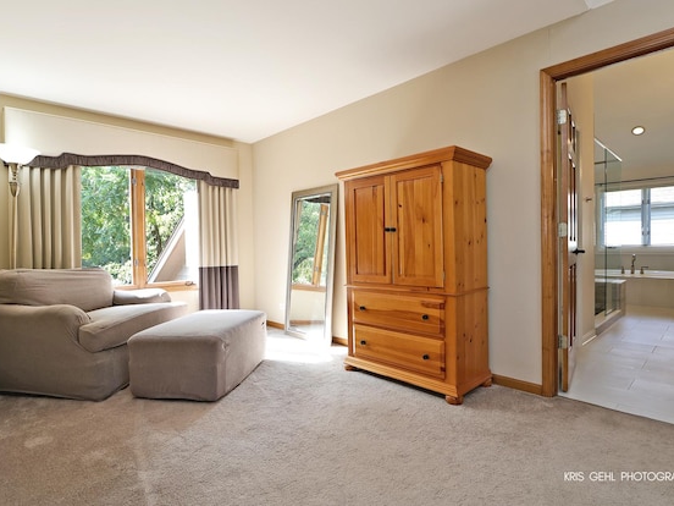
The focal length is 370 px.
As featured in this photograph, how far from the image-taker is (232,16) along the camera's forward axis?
2.28 m

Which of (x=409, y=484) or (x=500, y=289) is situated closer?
(x=409, y=484)

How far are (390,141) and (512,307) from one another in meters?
1.75

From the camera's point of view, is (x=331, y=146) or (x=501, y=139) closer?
(x=501, y=139)

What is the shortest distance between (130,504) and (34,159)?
335 cm

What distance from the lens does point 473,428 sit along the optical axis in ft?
6.48

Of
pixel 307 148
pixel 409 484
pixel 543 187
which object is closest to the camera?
pixel 409 484

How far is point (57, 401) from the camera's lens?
8.55ft

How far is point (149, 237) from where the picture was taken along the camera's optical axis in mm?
4428

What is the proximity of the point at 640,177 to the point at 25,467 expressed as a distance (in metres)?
7.94

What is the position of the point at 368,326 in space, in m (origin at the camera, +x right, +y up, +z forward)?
(0.25, -0.57, 2.88)

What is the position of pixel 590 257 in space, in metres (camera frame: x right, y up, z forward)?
(2.53, -0.04, 3.58)

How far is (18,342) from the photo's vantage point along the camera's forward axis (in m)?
2.65

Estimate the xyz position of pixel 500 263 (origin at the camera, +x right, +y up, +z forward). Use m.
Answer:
(1.16, -0.07, 2.59)

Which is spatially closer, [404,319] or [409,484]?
[409,484]

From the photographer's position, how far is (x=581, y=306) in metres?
3.37

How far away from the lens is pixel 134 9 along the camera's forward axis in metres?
2.22

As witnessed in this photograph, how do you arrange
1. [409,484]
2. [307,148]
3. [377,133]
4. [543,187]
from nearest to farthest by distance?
[409,484] → [543,187] → [377,133] → [307,148]

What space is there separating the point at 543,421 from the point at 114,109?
14.7ft

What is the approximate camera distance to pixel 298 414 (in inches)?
88.7

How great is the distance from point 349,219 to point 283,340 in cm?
176

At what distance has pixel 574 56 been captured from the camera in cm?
220

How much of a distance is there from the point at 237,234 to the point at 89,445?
126 inches
